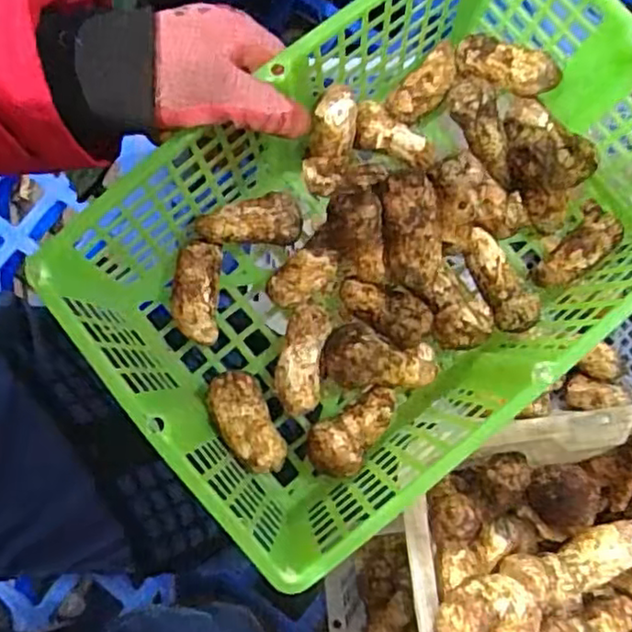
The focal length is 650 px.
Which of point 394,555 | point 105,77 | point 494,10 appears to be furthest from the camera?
point 394,555

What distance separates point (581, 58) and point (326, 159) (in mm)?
165

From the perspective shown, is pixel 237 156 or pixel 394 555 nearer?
pixel 237 156

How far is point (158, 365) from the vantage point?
15.95 inches

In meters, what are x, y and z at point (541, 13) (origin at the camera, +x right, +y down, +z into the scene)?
(0.139, -0.186, 0.402)

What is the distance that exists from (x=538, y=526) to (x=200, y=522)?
230 millimetres

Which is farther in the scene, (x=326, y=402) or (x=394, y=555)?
(x=394, y=555)

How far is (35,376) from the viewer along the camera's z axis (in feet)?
1.341

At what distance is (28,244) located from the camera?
79.6 centimetres

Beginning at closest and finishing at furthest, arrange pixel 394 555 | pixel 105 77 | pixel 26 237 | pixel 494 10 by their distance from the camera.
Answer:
pixel 105 77 → pixel 494 10 → pixel 394 555 → pixel 26 237

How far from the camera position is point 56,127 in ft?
0.988

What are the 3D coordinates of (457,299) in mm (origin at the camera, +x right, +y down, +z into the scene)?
(87, -10, 402)

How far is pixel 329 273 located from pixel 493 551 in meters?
0.201

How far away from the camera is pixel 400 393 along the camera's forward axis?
427 millimetres

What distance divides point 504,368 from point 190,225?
214 millimetres

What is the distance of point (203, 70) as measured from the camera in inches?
12.60

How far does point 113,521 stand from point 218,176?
0.750 ft

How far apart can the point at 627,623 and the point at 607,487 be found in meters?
0.087

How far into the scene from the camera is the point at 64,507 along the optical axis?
0.409 meters

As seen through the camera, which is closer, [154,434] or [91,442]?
[154,434]

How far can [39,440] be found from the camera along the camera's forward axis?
1.312 ft

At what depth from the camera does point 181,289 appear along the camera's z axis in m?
0.400

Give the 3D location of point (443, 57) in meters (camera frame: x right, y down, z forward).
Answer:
(0.085, -0.173, 0.438)
